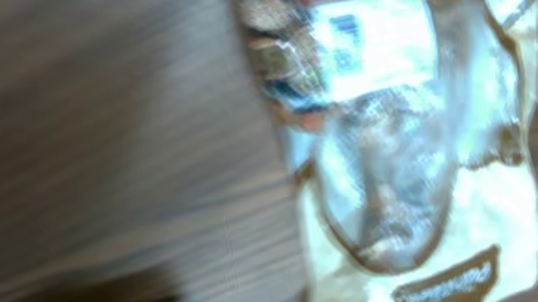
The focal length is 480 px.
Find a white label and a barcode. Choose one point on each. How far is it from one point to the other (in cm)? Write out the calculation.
White label: at (375, 34), depth ≈ 20.1 cm
Barcode: at (345, 27), depth ≈ 19.6 cm
Gap across the image ≈ 1.3 cm
Depth gap = 20.1 − 19.6 = 0.5 cm
Distance = √(gap across the image² + depth gap²) = √(1.3² + 0.5²) = 1.4 cm
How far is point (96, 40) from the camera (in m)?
0.20
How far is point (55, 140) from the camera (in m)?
0.20
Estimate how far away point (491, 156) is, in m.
0.25
